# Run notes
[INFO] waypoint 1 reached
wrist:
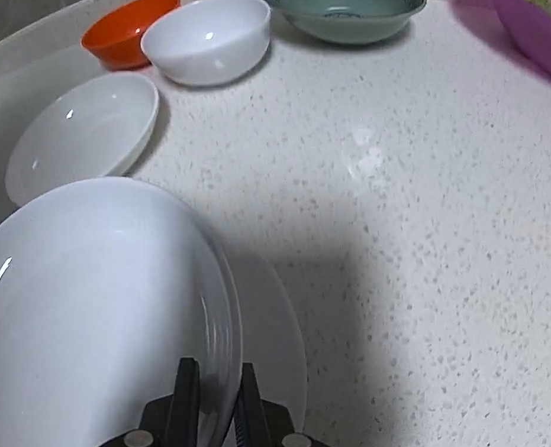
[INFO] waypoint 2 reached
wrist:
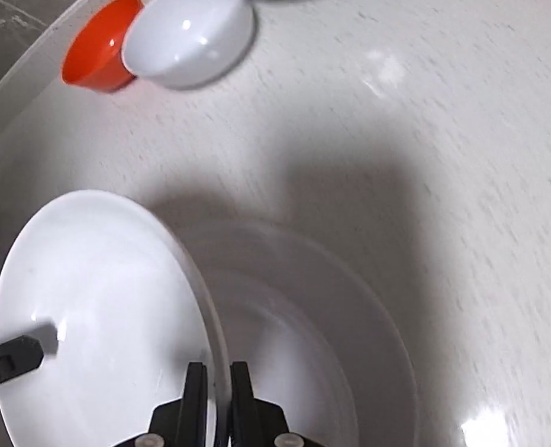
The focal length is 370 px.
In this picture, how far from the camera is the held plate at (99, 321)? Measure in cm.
16.4 centimeters

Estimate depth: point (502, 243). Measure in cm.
15.7 centimeters

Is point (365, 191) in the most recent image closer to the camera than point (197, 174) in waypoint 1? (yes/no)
yes

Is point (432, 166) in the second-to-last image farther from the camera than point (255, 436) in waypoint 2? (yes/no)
yes

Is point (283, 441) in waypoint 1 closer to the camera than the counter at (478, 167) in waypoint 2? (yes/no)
yes

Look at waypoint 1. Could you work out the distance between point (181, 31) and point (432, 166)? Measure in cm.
23.5 centimeters

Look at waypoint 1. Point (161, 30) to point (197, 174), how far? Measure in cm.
15.4 centimeters

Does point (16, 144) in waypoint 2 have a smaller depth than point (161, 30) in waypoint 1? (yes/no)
no

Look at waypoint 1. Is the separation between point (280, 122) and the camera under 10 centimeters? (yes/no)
no

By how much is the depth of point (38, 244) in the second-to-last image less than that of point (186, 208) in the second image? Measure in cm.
7.2 centimeters

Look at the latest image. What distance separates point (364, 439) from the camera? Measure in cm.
15.0 centimeters

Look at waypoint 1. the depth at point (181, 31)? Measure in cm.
28.7 centimeters

